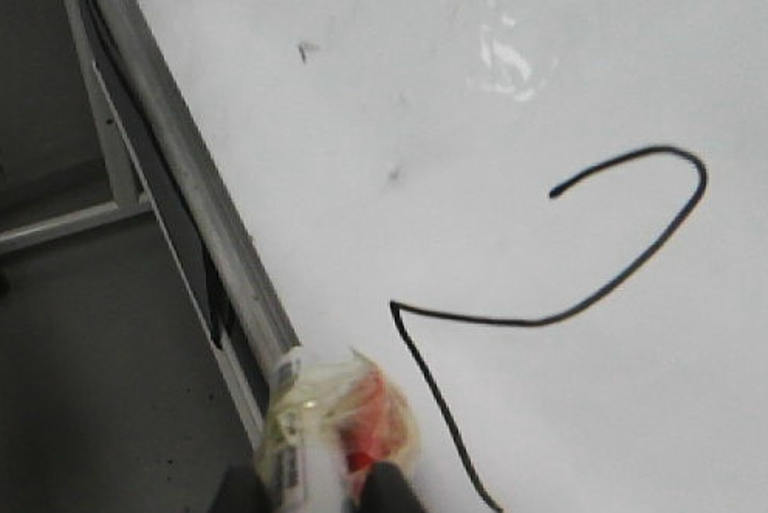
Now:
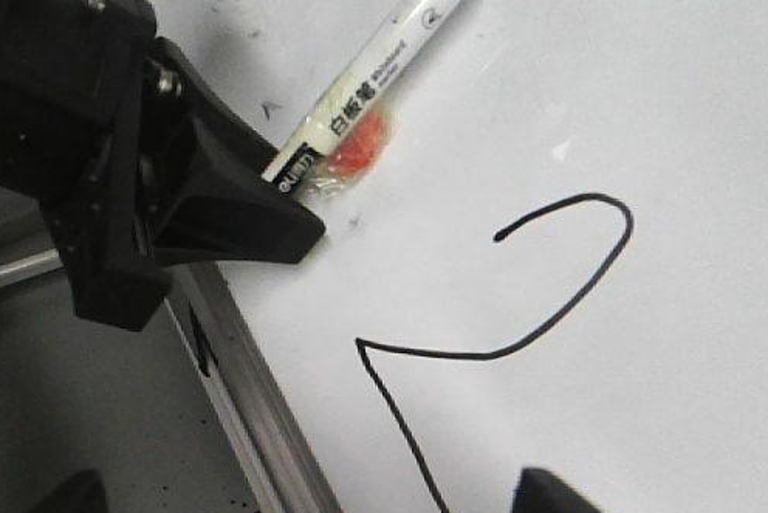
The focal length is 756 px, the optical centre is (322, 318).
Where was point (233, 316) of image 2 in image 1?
[256, 275]
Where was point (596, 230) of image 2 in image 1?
[665, 187]
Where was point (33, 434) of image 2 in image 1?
[39, 401]
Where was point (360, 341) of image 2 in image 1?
[394, 304]
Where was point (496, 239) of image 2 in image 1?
[551, 195]
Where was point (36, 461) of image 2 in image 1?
[41, 428]
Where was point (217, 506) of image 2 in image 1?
[221, 481]
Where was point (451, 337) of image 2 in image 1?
[495, 301]
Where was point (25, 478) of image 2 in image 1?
[30, 444]
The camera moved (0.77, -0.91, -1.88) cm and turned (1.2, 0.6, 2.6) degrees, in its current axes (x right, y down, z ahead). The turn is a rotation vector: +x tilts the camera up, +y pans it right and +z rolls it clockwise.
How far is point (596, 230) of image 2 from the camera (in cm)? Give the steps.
Match in image 1: (665, 187)
Lens distortion: small
With the camera's turn undone = (665, 187) rotated by (-1.2, -0.6, -2.6) degrees = (648, 189)
Parallax in x = 648 − 596 = 52 px
Pixels from centre = 648 − 322 = 326 px
Depth = (focal length × move right − pixels from centre × move ahead) / parallax = (756 × 0.77 − 326 × (-1.88)) / 52 = (582.12 − (-612.88)) / 52 = 1195 / 52 = 23.0 cm
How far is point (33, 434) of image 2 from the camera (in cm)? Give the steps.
Match in image 1: (39, 401)
Lens distortion: small
With the camera's turn undone = (39, 401) rotated by (-1.2, -0.6, -2.6) degrees = (34, 430)
Parallax in y = 430 − 434 = -4 px, too small to triangulate
Depth ≈ 120.7 cm
